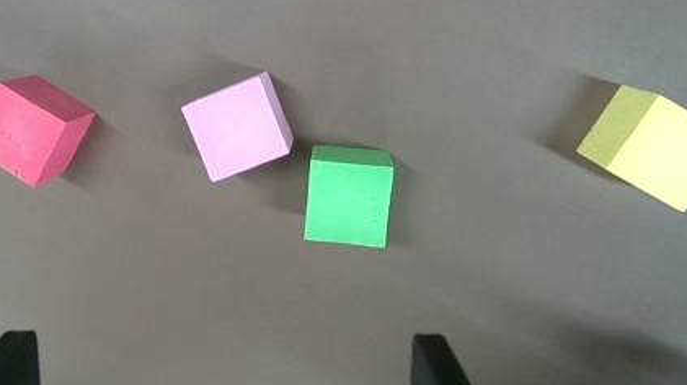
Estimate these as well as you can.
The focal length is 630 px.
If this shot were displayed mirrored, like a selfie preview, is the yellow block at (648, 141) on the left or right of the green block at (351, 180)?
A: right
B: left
B

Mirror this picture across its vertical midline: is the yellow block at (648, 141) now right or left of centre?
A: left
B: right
A

